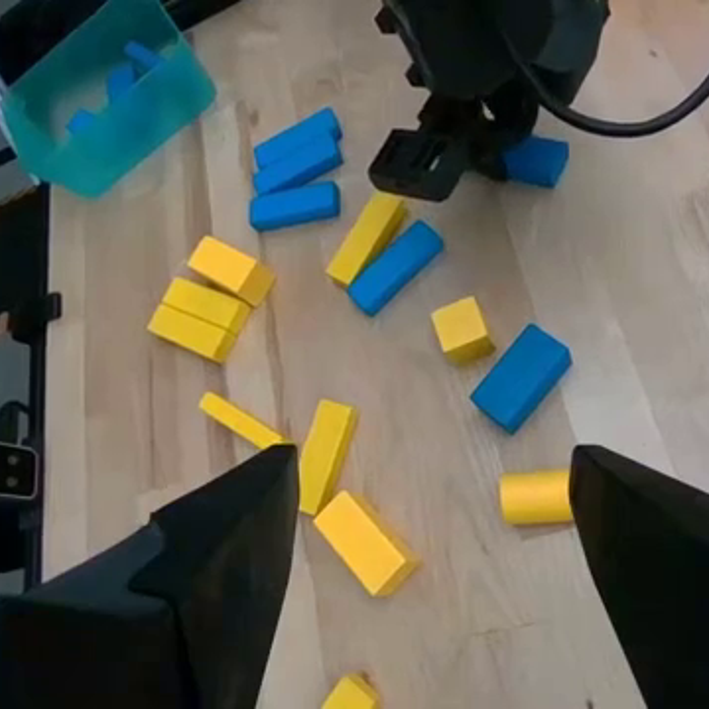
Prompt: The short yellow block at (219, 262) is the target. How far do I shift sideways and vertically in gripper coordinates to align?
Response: left by 13.7 centimeters and down by 4.9 centimeters

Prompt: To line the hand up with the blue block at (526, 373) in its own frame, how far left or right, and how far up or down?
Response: right by 7.5 centimeters and down by 8.7 centimeters

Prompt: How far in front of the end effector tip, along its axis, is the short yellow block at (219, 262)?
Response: about 39.1 centimeters

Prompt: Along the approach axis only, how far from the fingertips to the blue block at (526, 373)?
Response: about 25.8 centimeters

